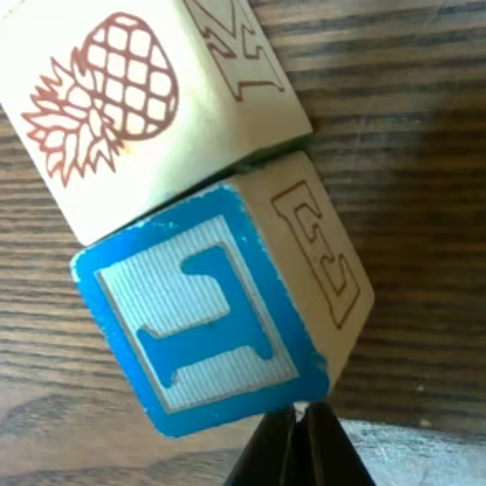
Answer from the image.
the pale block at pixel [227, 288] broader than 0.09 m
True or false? false
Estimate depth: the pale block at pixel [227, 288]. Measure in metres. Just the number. 0.071
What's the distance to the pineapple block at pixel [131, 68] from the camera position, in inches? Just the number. 2.6
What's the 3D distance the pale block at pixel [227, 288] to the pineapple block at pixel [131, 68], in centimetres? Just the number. 3.0
